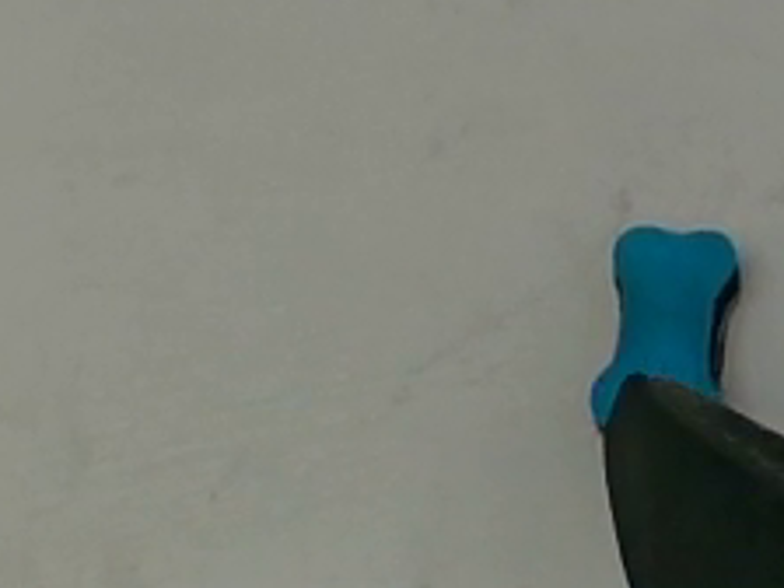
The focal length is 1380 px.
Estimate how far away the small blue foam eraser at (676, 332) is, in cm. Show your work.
Real size ≈ 3.3 cm
Edge pixels: (620, 324), (724, 340)
Size in the image = √((724 − 620)² + (340 − 324)²) = 105 px
Depth = focal length × real size / size in the image = 1380 × 3.3 / 105 = 43.4 cm
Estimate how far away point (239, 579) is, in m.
0.462
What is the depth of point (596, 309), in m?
0.461
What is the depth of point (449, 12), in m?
0.538
